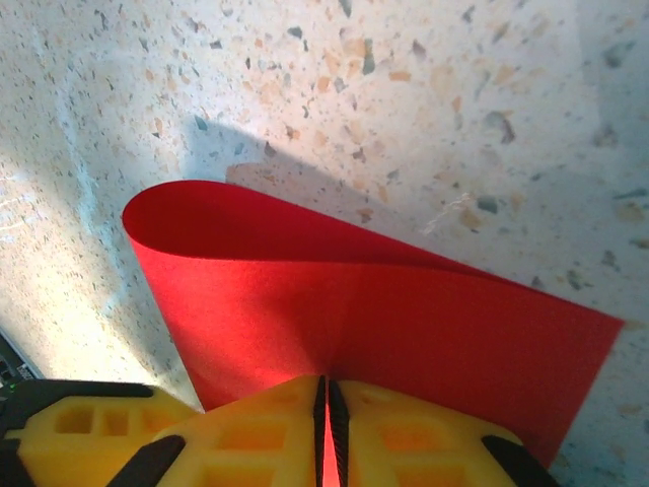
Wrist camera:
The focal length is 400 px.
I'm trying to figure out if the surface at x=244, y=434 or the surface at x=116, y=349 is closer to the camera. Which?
the surface at x=244, y=434
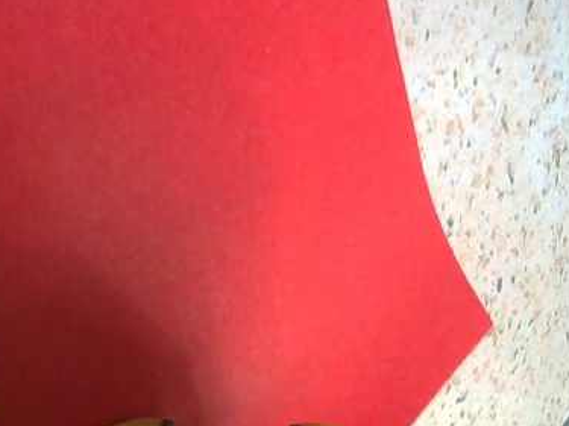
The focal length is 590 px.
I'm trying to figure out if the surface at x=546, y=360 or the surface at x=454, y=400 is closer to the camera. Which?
the surface at x=454, y=400
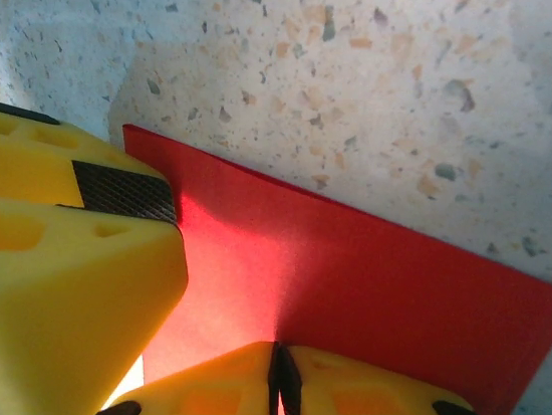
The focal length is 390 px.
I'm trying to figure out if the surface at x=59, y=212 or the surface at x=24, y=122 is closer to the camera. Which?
the surface at x=59, y=212
